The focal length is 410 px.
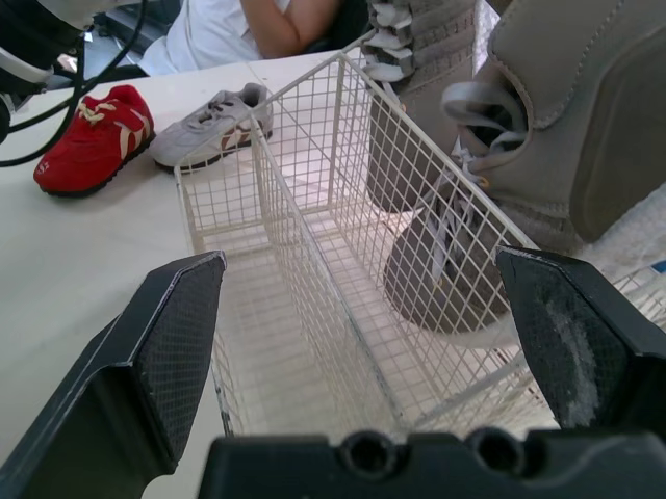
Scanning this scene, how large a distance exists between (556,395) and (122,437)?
0.247ft

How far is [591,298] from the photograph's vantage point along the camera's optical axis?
0.067 m

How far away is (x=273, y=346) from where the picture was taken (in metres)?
0.333

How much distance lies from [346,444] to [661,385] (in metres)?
0.046

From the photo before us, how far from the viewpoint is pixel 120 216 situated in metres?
0.426

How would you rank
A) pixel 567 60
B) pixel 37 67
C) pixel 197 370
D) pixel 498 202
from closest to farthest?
1. pixel 197 370
2. pixel 567 60
3. pixel 498 202
4. pixel 37 67

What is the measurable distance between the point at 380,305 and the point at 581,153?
25.7cm

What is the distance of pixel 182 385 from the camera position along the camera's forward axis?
0.239 feet

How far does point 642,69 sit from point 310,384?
0.274m

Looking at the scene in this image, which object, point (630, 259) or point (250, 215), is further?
point (250, 215)

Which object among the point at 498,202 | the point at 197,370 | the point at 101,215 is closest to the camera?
the point at 197,370

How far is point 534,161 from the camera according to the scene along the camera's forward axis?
0.140 meters

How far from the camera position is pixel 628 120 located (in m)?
0.115

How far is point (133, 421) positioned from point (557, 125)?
0.451 feet

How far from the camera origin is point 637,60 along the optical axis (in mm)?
108

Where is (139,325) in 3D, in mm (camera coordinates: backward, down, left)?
(-64, 12, 30)

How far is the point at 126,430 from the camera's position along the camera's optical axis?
61 mm

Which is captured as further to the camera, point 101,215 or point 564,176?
point 101,215

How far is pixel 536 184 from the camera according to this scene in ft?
0.472

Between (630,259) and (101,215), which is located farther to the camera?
(101,215)

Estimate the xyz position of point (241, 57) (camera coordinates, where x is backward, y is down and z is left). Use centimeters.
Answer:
(-99.1, -47.2, 22.0)

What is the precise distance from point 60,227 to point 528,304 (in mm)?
455

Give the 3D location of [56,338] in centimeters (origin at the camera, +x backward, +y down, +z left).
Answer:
(-32.5, 7.2, 22.2)
